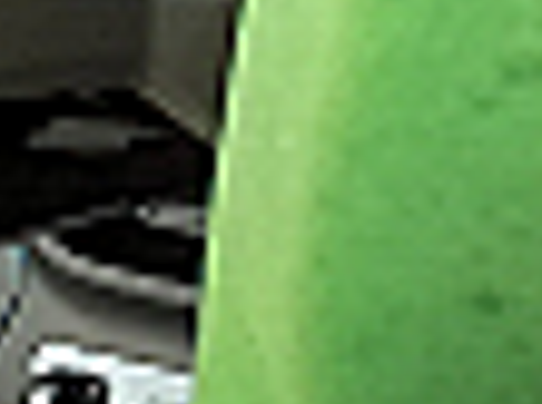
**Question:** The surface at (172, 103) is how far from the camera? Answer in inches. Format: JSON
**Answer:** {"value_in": 10.9}

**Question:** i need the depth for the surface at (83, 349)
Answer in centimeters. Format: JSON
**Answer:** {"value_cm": 49.0}

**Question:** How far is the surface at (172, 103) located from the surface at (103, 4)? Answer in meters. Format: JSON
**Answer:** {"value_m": 0.047}

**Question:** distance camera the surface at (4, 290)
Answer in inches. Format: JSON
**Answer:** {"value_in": 20.3}

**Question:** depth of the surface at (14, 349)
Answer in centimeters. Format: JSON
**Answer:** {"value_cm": 51.6}

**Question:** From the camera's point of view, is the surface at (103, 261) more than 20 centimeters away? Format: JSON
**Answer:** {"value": true}

